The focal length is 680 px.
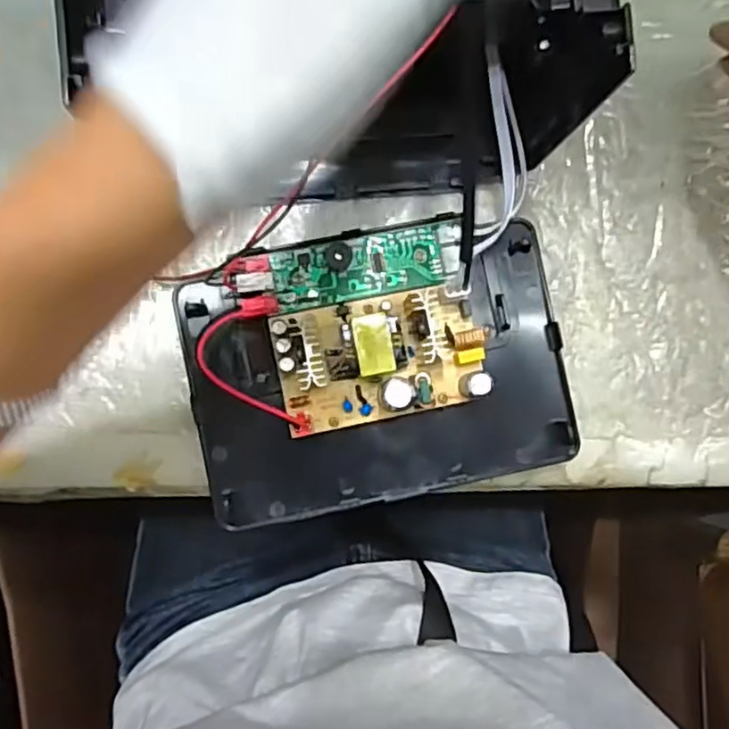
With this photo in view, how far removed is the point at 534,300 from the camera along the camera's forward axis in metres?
0.354

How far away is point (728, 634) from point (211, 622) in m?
0.468

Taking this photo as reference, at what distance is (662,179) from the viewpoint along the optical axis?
371mm

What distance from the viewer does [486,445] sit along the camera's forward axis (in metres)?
0.350

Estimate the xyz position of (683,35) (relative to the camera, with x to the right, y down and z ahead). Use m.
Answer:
(0.175, -0.181, 0.371)

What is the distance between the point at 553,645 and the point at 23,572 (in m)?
0.542

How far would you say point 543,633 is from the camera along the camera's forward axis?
1.568 ft

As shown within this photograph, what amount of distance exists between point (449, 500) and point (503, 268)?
10.22 inches

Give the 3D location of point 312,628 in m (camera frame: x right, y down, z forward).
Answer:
(-0.034, 0.171, 0.437)

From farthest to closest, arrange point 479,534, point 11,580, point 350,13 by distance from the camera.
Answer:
1. point 11,580
2. point 479,534
3. point 350,13

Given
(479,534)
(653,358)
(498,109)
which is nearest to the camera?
(498,109)

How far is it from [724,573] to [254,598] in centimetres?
44.0

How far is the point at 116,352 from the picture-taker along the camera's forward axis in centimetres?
35.2

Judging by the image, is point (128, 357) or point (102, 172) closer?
point (102, 172)

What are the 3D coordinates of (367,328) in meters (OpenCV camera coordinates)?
(0.001, -0.017, 0.318)

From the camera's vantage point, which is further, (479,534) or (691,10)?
(479,534)

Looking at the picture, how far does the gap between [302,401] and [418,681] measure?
15.5cm

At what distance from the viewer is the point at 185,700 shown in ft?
1.442

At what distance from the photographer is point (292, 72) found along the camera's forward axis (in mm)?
137

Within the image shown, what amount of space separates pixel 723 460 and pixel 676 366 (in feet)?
0.188

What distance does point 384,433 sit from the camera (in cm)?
34.5

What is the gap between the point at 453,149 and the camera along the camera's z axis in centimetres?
36.8

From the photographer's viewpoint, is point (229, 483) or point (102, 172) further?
point (229, 483)
